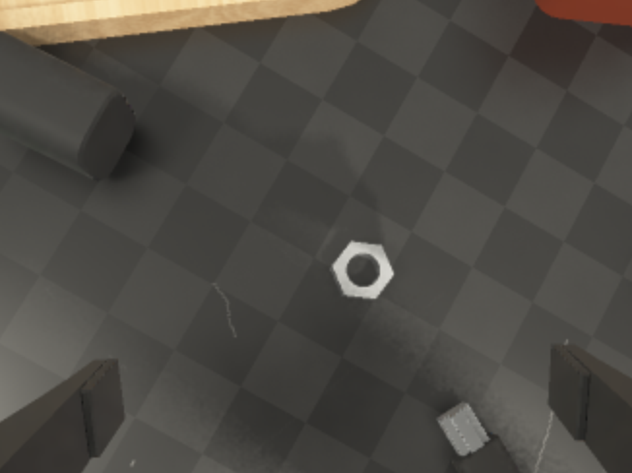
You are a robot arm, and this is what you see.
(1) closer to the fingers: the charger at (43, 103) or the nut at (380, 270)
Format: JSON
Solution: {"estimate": "nut"}
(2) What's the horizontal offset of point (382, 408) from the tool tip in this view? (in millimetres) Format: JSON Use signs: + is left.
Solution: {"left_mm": -18}
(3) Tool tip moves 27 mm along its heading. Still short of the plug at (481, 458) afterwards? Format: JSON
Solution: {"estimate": true}
